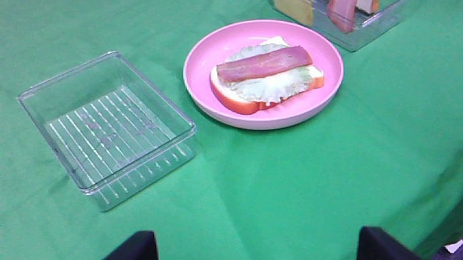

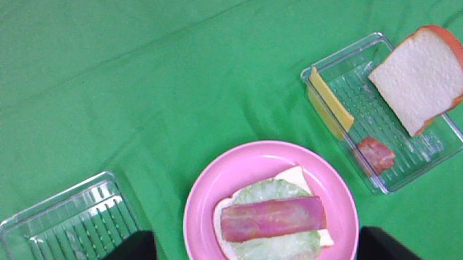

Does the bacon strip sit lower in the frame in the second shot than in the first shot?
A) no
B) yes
B)
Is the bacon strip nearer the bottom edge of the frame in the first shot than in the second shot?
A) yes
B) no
B)
